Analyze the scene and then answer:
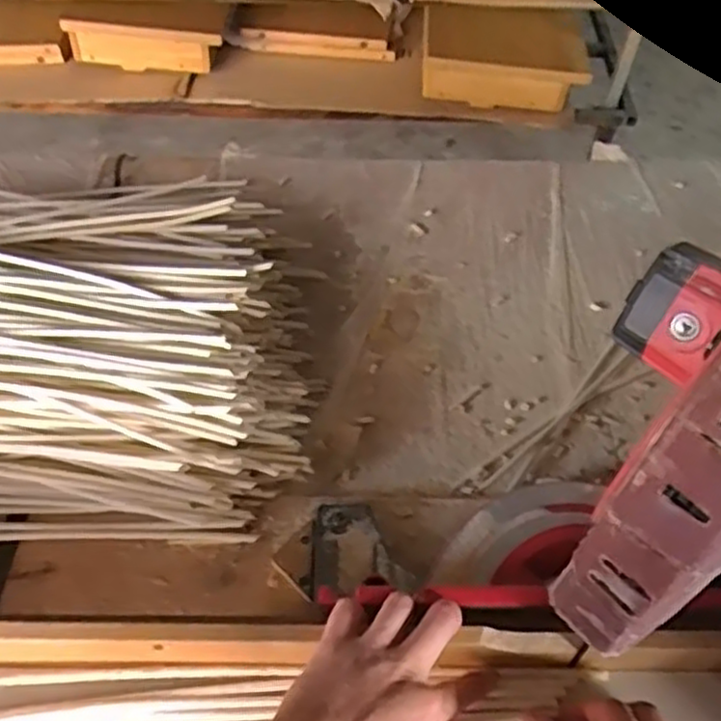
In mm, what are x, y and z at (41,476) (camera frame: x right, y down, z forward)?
(-301, 110, 702)

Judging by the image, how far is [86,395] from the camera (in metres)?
0.697

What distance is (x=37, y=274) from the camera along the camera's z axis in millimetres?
799

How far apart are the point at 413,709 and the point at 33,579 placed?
16.04 inches

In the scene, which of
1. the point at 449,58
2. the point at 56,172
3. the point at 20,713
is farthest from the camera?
the point at 449,58

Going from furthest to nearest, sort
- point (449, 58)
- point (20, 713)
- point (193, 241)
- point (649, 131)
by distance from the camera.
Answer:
1. point (649, 131)
2. point (449, 58)
3. point (193, 241)
4. point (20, 713)

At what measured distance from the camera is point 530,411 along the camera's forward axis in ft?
2.642

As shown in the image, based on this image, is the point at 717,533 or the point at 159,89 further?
the point at 159,89

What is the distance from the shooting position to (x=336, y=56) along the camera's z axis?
2.003 m

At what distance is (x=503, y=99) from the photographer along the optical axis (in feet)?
6.085

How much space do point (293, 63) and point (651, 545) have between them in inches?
76.35

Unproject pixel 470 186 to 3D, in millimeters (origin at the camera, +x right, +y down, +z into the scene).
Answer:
(156, -246, 1049)

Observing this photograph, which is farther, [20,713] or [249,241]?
[249,241]

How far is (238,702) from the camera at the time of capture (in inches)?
19.35

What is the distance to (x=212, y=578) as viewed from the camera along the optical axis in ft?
2.195

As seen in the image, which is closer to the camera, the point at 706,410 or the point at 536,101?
the point at 706,410

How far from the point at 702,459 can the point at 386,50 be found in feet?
6.345

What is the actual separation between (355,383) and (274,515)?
0.614 ft

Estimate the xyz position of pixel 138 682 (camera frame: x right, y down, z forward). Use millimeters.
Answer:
(-147, 214, 492)

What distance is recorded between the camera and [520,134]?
90.13 inches

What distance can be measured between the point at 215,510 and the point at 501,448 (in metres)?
0.297

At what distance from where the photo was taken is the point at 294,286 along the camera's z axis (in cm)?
88.6

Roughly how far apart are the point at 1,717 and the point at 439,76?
1709 millimetres
